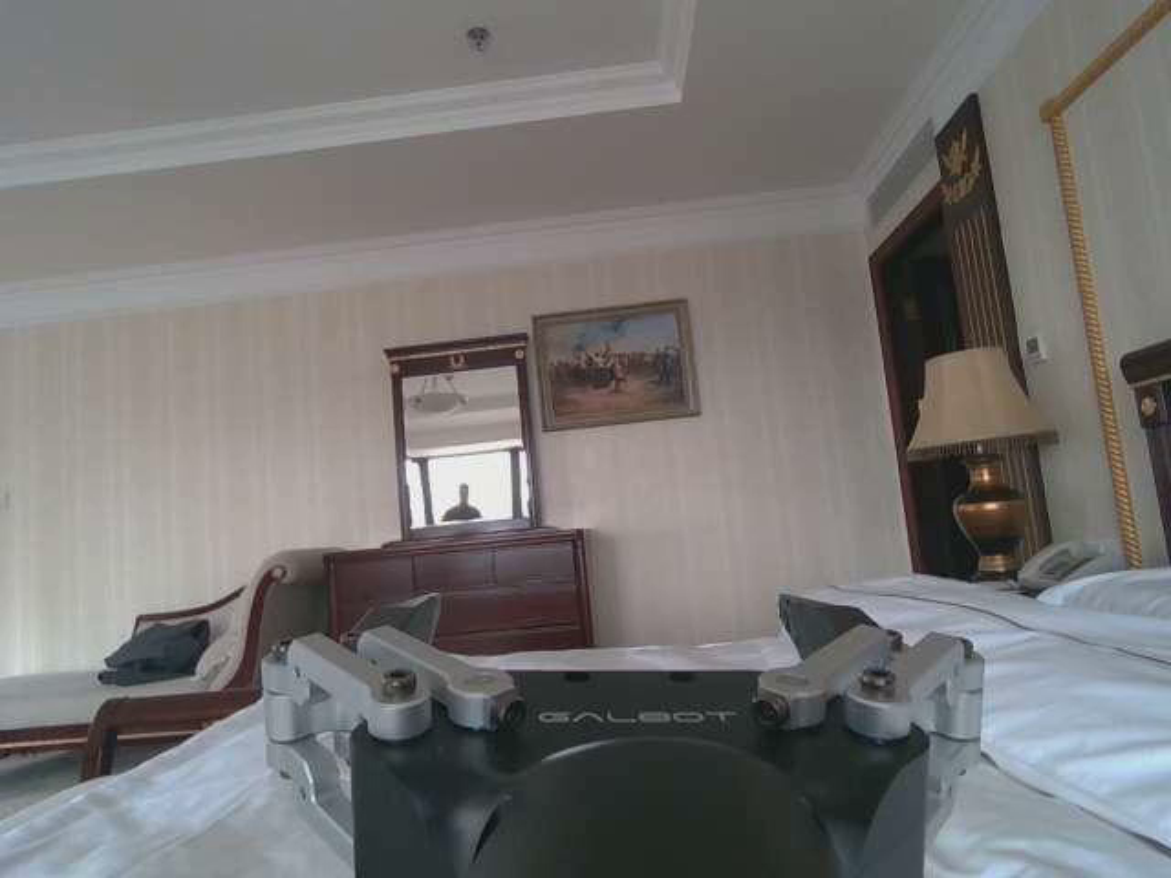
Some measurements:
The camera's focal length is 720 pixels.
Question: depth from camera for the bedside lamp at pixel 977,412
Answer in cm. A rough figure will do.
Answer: approximately 217 centimeters

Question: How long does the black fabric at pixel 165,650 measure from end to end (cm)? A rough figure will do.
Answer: approximately 45 centimeters

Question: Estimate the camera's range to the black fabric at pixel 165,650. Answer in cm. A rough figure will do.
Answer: approximately 310 centimeters

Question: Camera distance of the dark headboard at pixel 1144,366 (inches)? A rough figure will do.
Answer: approximately 69 inches

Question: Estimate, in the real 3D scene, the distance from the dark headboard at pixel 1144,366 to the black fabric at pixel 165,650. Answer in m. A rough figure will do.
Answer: approximately 3.63 meters

